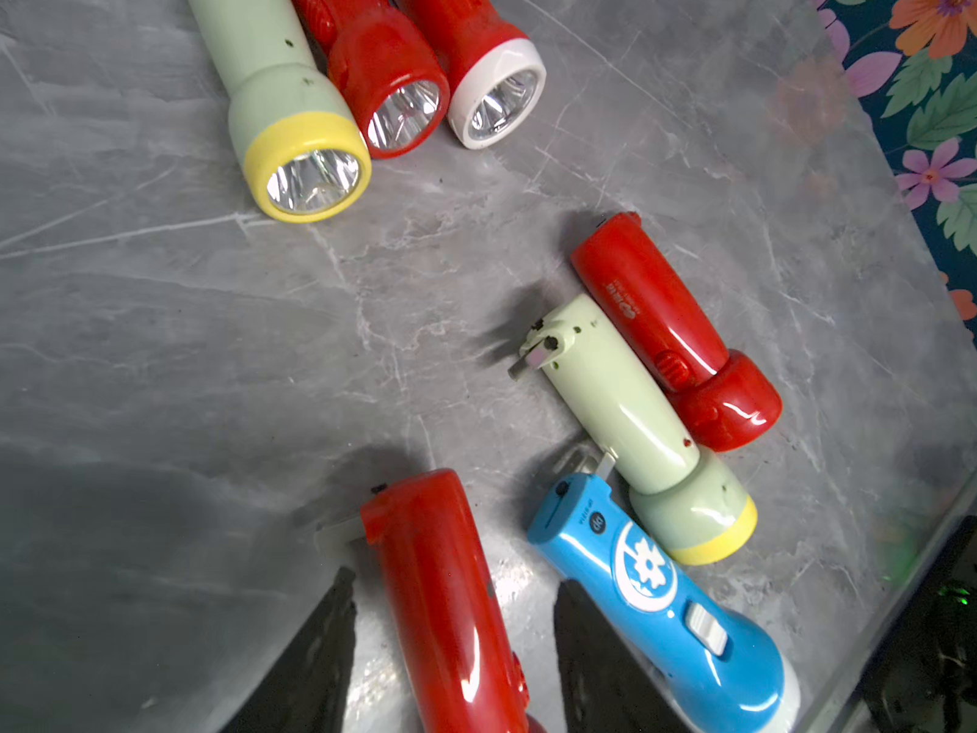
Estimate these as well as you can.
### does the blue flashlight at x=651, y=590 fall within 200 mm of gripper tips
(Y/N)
Y

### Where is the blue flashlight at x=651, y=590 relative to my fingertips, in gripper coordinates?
right by 75 mm; down by 59 mm; forward by 46 mm

